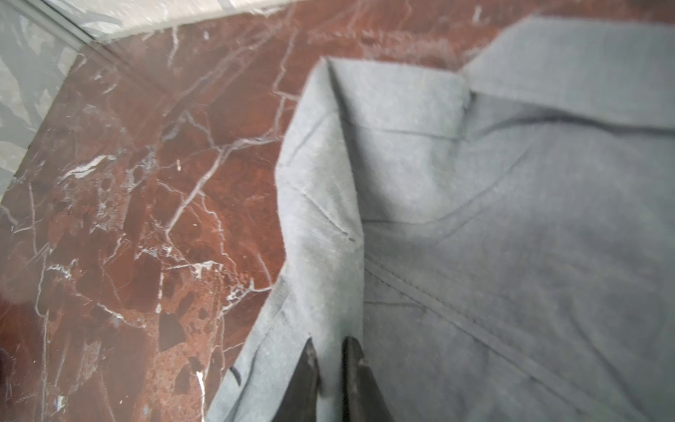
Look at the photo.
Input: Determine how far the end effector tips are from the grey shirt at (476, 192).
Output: 8 cm.
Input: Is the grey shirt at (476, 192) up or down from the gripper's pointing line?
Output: Up.
